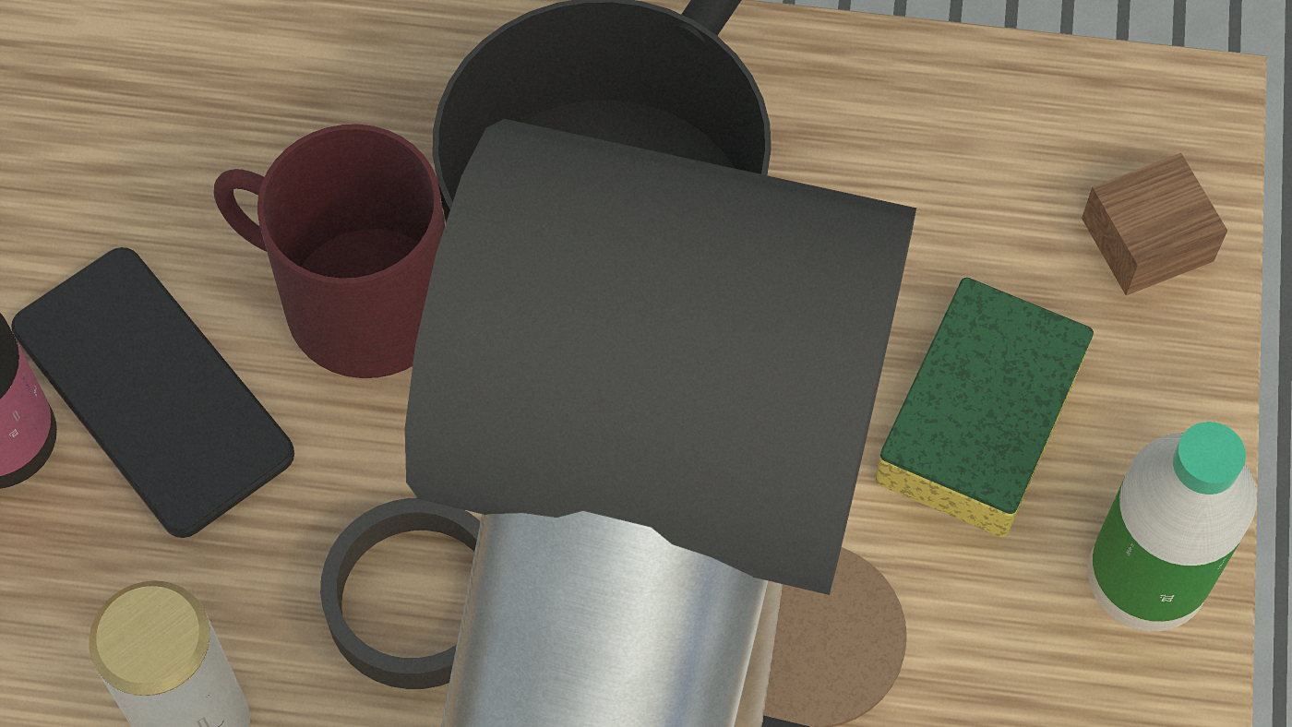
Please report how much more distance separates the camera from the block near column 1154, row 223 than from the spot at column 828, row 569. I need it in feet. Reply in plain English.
The block near column 1154, row 223 sits 2.3 ft further back.
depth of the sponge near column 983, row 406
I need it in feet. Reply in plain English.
Roughly 4.1 ft.
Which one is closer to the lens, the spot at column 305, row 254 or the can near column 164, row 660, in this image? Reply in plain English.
The can near column 164, row 660.
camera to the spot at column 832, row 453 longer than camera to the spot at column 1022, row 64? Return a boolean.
False
